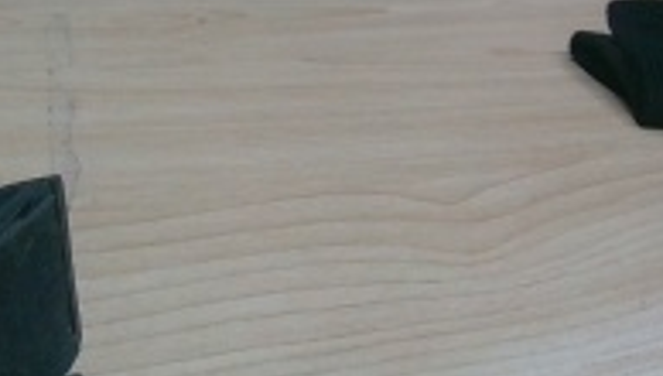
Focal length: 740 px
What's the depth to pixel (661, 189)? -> about 262mm
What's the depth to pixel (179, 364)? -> about 182mm
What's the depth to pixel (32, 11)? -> about 344mm
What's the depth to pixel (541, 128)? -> about 293mm
